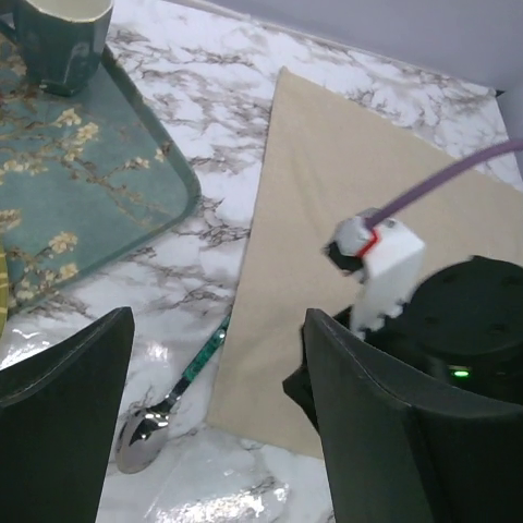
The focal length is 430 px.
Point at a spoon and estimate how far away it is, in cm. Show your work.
Position in the image: (142, 438)
Edges: (121, 469), (208, 339)
Size in pixels = sqrt((208 - 121)**2 + (469 - 339)**2) = 156 px
Real size ~ 14.5 cm
Depth = focal length * real size / size in pixels = 430 * 14.5 / 156 = 40.0 cm
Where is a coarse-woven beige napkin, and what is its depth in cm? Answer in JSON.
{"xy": [338, 160], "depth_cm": 59.1}
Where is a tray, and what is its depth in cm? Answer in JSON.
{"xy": [82, 177], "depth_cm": 43.4}
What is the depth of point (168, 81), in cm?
51.9
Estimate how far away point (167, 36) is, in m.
0.539
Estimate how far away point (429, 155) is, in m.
0.676
